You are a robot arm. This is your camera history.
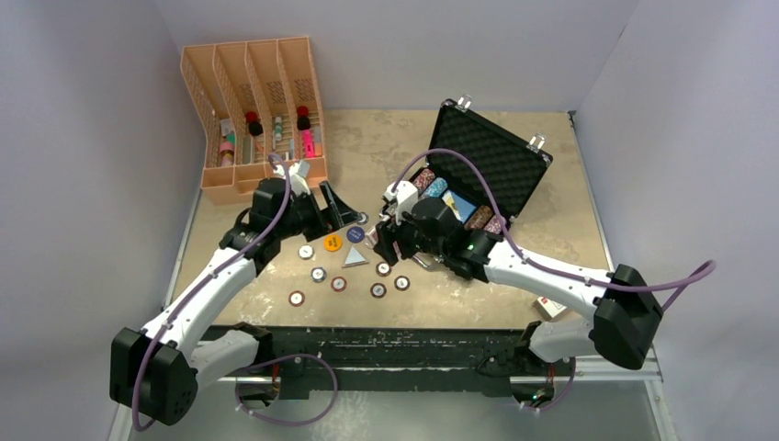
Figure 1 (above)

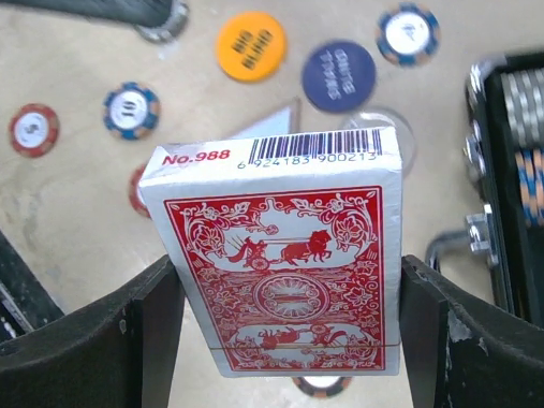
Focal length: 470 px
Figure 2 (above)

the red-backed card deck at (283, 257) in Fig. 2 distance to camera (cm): 12.4
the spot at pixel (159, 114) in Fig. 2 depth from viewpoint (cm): 32.8
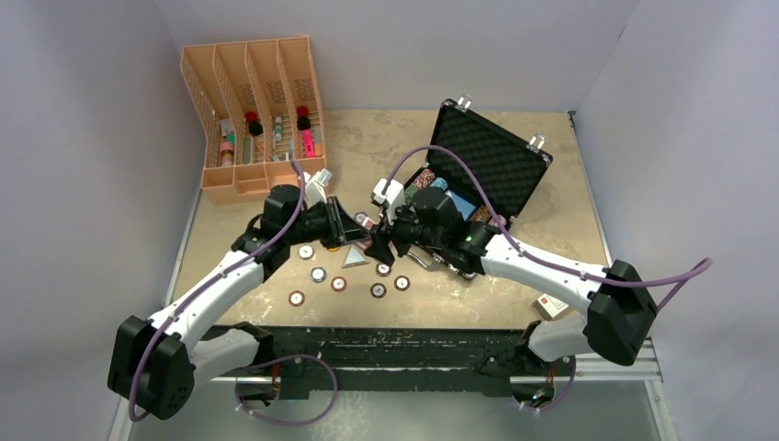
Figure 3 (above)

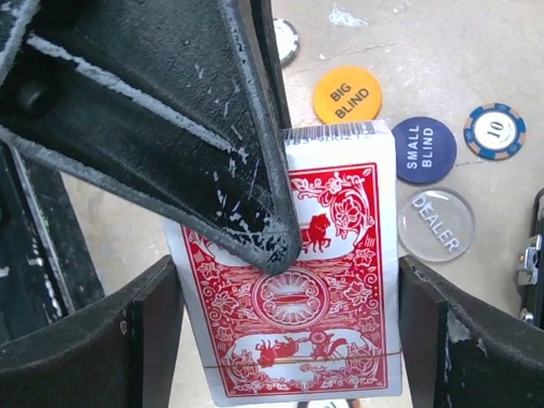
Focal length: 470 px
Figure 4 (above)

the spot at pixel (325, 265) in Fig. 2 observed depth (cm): 12.4
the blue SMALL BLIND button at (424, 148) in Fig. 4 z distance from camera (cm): 31.3
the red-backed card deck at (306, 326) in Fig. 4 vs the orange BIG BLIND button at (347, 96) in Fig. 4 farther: orange BIG BLIND button
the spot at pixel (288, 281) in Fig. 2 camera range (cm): 12.9
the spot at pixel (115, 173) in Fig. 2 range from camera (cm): 33.1
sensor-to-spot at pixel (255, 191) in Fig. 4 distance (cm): 11.9
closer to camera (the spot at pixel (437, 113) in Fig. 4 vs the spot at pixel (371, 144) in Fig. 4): spot at pixel (371, 144) in Fig. 4
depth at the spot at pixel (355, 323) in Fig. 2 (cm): 13.7
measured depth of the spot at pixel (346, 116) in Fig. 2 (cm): 29.9
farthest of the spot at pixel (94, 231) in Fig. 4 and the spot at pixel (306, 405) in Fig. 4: spot at pixel (94, 231) in Fig. 4
